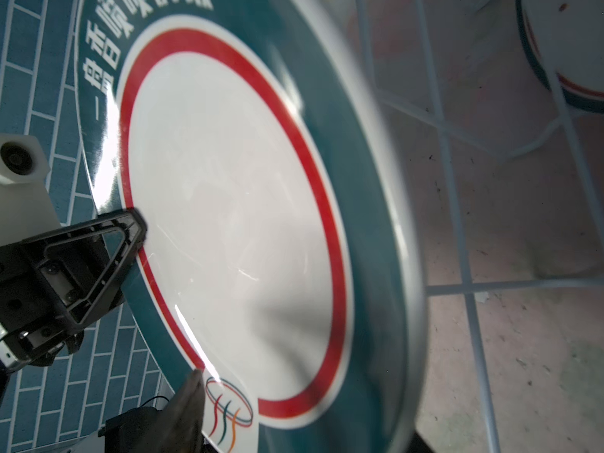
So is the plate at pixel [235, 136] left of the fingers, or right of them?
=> Left
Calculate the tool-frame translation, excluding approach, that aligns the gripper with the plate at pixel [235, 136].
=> Left: 10 mm, then up: 76 mm
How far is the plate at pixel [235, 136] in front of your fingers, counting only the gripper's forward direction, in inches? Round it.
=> Approximately 1 inch
